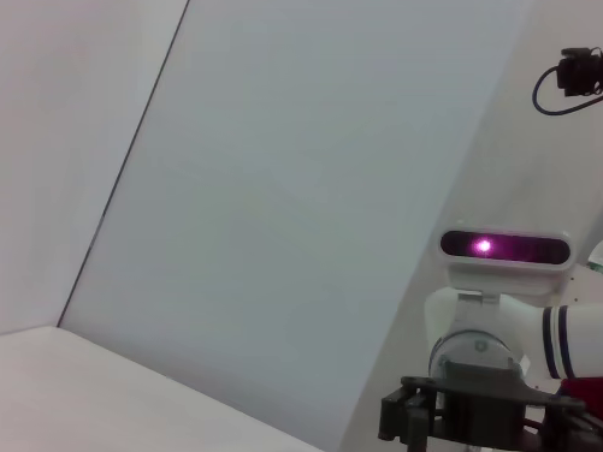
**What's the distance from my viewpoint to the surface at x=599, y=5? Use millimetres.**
1785 mm

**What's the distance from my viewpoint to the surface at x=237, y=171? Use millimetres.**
921 mm

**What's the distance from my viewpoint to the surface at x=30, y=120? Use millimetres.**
694 mm

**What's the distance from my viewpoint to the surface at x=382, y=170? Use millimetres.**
913 mm

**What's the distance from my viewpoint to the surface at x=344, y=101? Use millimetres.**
908 mm

